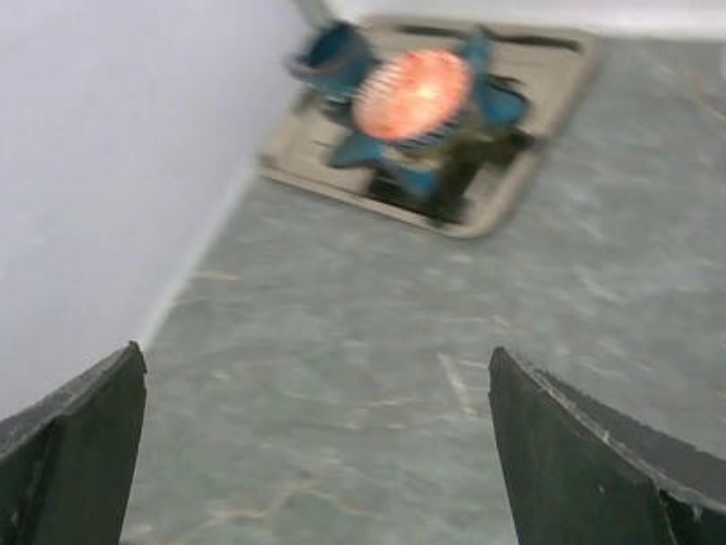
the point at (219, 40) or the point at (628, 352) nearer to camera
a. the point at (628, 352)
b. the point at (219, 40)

a

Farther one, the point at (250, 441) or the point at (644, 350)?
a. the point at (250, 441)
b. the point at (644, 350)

a

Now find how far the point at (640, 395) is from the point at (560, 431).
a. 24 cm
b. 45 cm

b

